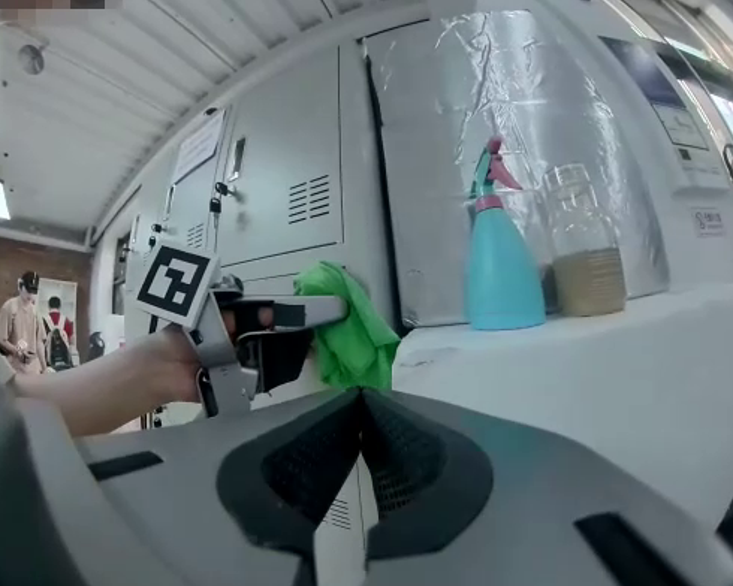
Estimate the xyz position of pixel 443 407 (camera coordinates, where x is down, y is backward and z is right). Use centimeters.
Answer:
(4.8, -8.7, 3.2)

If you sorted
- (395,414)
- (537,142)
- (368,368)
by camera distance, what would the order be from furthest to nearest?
(537,142) → (368,368) → (395,414)

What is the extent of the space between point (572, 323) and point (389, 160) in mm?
339

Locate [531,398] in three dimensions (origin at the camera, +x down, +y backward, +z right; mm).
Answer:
(83, -145, 128)

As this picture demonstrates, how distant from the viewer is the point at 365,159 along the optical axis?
27.6 centimetres

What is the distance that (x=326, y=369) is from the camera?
0.23 metres

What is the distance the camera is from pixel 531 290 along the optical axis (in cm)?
19.8

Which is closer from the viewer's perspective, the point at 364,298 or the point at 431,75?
the point at 364,298

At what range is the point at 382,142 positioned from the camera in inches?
13.52

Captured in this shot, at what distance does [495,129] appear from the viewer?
0.917ft

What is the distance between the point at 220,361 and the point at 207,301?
0.05 metres

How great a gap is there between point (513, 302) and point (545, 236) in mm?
136

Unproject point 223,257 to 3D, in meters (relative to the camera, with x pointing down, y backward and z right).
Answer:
(-0.060, -0.356, -0.251)

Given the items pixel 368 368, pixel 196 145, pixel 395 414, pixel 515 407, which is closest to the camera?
pixel 395 414

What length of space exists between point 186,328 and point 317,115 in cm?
35.8

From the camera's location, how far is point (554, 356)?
14.1 cm

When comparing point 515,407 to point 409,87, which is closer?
point 515,407

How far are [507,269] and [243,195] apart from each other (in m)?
0.42

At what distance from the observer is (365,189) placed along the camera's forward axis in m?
0.27

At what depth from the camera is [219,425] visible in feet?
0.21

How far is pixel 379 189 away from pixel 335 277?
0.575 feet

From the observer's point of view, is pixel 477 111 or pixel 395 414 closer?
pixel 395 414

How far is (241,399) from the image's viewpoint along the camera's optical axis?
0.17 meters
